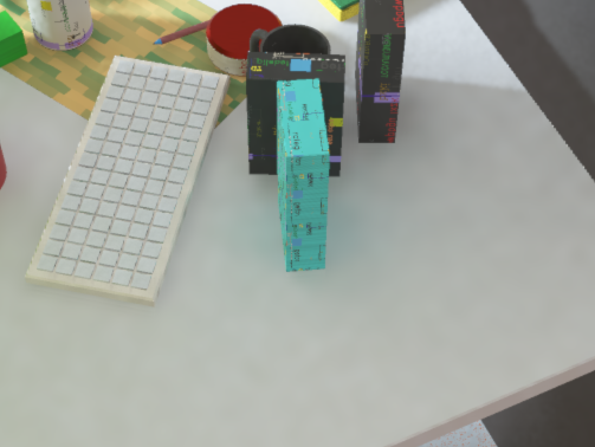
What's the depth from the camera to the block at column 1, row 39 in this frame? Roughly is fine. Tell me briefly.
I'd estimate 149 cm.

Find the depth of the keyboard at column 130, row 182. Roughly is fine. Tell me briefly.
Roughly 140 cm from the viewpoint.

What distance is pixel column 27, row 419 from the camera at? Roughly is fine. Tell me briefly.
Around 126 cm.

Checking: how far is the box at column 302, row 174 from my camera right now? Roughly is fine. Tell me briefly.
That's 124 cm.

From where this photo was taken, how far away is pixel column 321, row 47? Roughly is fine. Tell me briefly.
Its depth is about 141 cm.

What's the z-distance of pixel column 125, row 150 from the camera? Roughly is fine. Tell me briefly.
It's 143 cm away.

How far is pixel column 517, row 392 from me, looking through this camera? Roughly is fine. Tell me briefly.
Its depth is about 128 cm.

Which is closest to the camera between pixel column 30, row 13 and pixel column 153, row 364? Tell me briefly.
That's pixel column 153, row 364.

